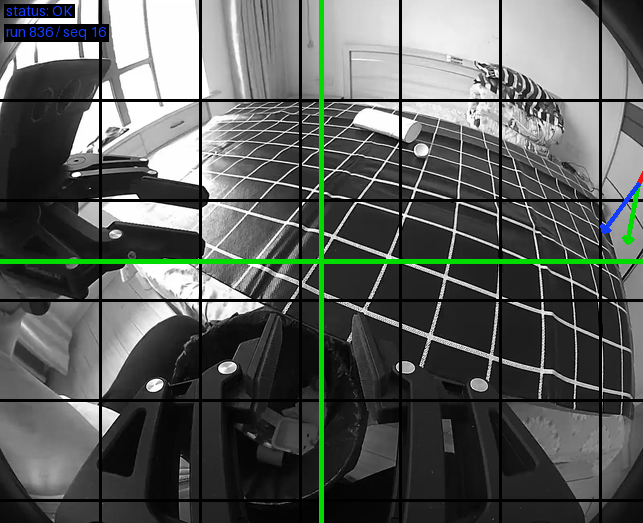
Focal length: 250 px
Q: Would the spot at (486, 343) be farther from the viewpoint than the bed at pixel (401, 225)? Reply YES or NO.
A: NO
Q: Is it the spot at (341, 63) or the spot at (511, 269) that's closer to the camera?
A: the spot at (511, 269)
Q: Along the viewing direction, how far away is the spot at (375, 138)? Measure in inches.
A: 11.5 inches
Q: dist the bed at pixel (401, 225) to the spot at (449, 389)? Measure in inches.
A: 5.4 inches
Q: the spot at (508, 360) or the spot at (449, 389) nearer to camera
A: the spot at (449, 389)
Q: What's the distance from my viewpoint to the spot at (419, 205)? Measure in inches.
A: 7.7 inches
